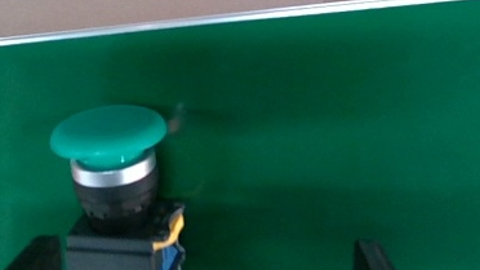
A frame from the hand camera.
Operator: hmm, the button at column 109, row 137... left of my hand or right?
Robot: Left
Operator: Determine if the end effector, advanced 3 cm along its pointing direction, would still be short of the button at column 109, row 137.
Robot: No
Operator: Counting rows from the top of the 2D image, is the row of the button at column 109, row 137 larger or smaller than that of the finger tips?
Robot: Smaller
